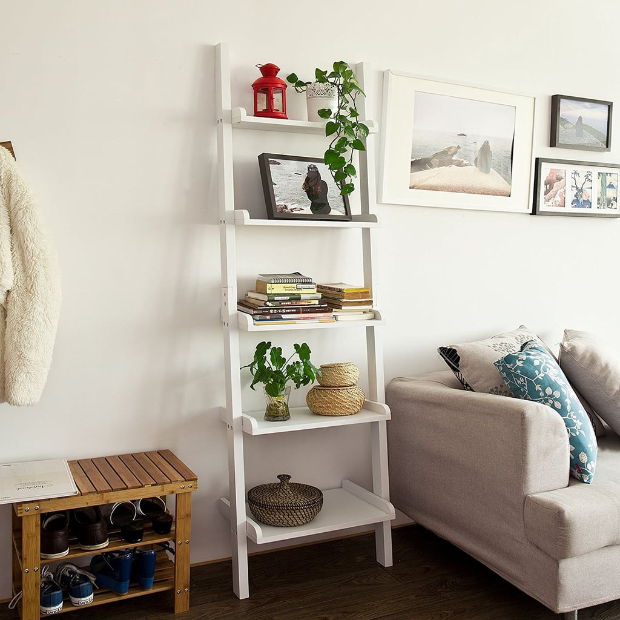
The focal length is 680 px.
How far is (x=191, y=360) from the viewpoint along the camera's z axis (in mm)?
2398

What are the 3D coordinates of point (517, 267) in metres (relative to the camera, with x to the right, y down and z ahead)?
(0.92, -0.19, 3.02)

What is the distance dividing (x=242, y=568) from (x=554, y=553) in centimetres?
97

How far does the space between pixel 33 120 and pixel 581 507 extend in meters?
1.99

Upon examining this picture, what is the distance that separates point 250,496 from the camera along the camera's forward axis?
7.64 ft

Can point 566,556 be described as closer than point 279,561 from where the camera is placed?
Yes

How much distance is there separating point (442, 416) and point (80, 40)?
1.71 meters

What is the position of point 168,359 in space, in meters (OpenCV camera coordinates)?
(-0.49, 0.17, 2.36)

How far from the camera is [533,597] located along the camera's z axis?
2029 millimetres

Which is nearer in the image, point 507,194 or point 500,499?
point 500,499

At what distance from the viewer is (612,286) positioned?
3.29 metres

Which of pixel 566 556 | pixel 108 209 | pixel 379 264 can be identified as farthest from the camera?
pixel 379 264

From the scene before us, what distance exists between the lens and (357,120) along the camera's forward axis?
2.45m

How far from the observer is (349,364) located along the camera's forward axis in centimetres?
242

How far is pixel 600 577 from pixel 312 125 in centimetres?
169

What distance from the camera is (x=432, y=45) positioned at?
2.74 meters

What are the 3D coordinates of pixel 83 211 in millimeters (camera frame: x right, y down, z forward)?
(-731, -319, 2205)

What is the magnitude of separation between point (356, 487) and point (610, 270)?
1671 mm

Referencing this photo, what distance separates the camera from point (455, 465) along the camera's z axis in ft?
7.53

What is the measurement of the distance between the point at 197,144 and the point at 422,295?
1087 millimetres

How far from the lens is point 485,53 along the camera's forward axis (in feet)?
9.39

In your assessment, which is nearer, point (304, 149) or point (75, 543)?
point (75, 543)

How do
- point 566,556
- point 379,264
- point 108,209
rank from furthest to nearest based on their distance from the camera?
point 379,264, point 108,209, point 566,556
